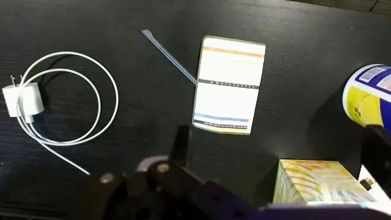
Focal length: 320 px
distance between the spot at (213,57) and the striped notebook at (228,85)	5.1 cm
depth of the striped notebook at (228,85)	49.8 cm
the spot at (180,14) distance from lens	47.2 cm
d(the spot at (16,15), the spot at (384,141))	49.3 cm
